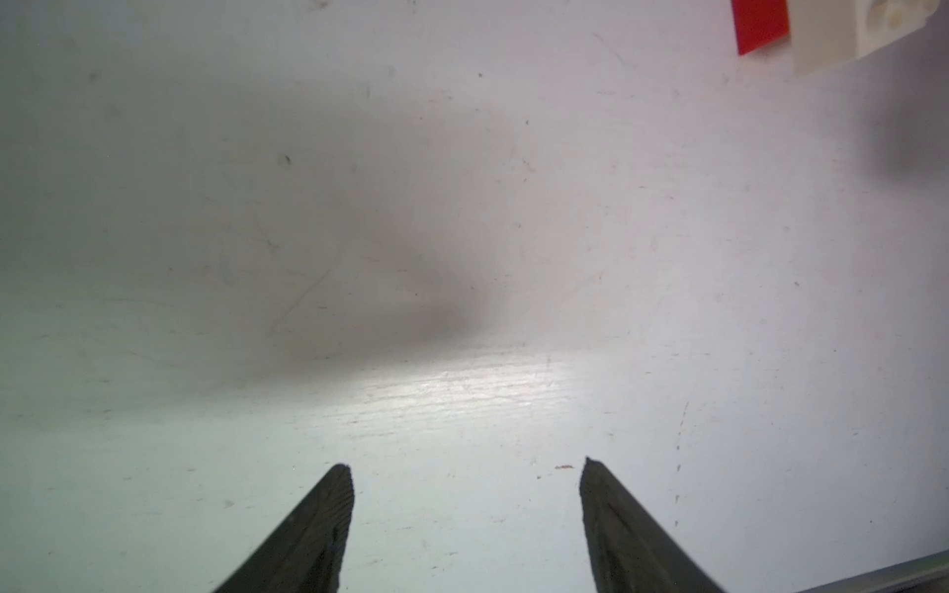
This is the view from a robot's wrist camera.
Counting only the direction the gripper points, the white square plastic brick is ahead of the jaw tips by 72 millimetres.
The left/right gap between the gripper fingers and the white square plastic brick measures 122 millimetres right.
